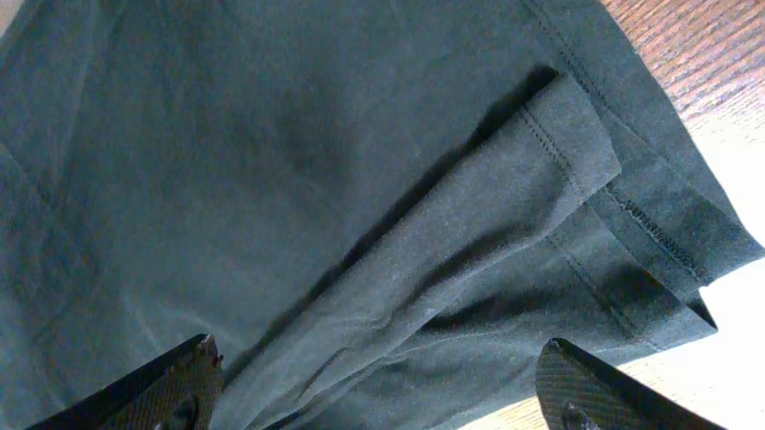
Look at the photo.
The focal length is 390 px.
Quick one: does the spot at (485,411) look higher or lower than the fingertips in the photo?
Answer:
Lower.
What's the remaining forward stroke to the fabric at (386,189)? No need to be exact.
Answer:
Approx. 13 cm.
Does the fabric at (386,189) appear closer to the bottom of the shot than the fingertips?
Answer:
No.
